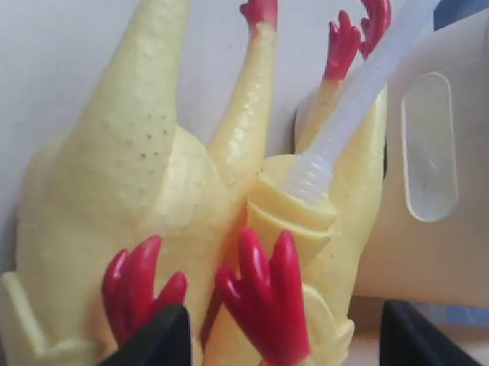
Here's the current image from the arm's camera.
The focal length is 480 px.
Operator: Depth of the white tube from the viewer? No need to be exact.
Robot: 19 centimeters.
